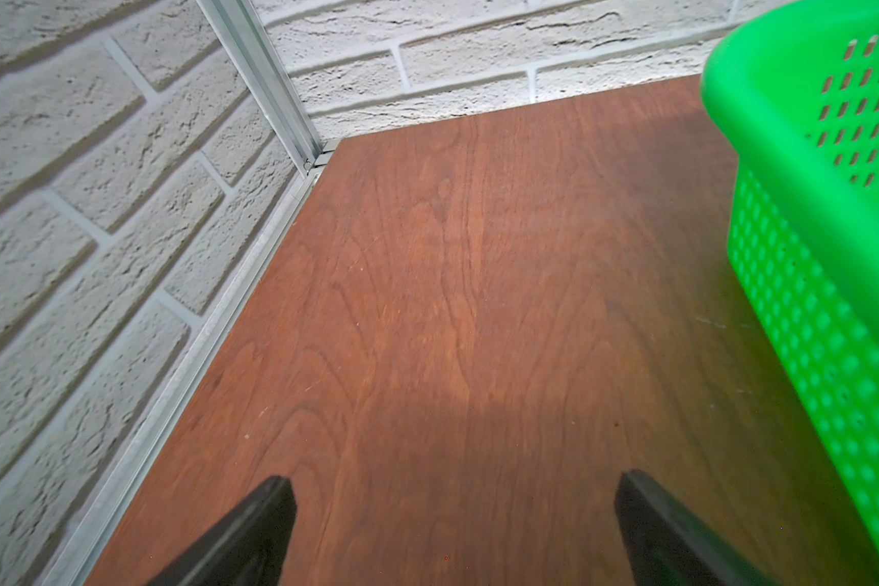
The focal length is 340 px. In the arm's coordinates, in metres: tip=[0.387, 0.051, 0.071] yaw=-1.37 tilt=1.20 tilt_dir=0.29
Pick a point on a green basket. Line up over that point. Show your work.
Green basket: at (830, 81)
Where the gripper would land: (492, 522)
Offset right in the picture ≈ 0.166 m
Offset up in the picture ≈ 0.133 m
Picture right, in the arm's axes = (cos(yaw), sin(yaw)) = (cos(-1.37), sin(-1.37)) = (0.199, -0.980)
Picture up, in the arm's axes = (-sin(yaw), cos(yaw)) = (0.980, 0.199)
Move = offset right × picture right + offset up × picture up = 0.166 × (0.199, -0.980) + 0.133 × (0.980, 0.199) = (0.163, -0.136) m
Goal = tip + move = (0.387, 0.051) + (0.163, -0.136) = (0.550, -0.085) m
Distance to move = √(0.163² + (-0.136)²) = 0.212 m
Lined up already (within 0.02 m)? 0.212 ≥ 0.02, so no
